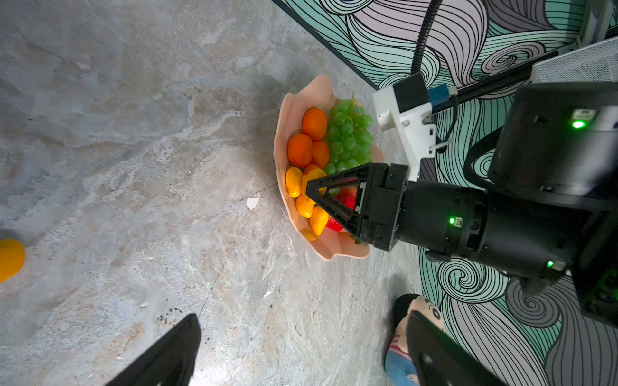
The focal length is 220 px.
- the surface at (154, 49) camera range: 22.3 centimetres
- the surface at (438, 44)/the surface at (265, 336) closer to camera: The surface at (265, 336)
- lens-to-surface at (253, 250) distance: 27.4 centimetres
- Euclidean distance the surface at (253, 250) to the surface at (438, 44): 58.6 centimetres
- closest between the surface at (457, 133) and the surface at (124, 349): The surface at (124, 349)
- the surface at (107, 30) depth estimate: 19.8 centimetres
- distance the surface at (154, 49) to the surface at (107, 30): 3.6 centimetres
